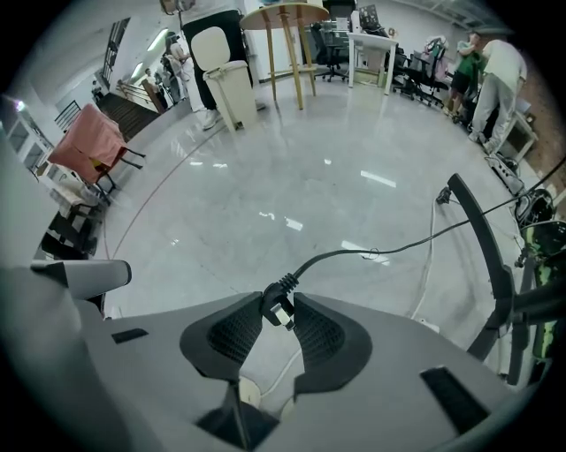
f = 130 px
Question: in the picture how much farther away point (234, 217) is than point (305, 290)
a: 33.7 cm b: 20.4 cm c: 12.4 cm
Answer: c

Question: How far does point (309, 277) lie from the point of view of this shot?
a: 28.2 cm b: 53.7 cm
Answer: a

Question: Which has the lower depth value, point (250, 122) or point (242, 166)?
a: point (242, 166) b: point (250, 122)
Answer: a

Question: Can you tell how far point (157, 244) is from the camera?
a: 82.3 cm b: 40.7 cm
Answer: b

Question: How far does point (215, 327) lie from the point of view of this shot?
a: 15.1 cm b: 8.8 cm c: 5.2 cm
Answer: c

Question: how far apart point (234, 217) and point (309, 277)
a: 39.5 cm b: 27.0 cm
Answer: b

